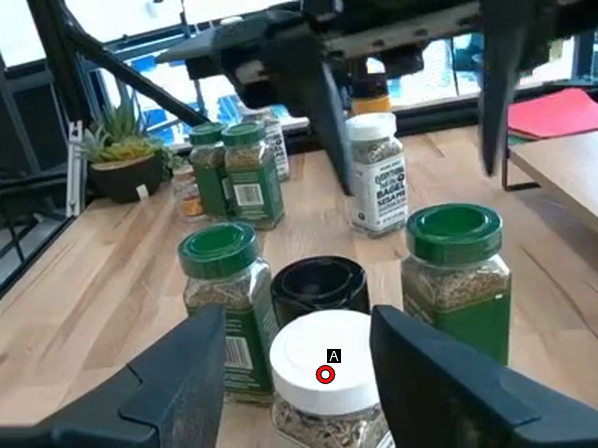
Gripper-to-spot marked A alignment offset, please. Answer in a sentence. The move is 1.3 cm to the right and 4.6 cm down.
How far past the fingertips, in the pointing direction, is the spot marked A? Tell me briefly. Roughly 4.6 cm.
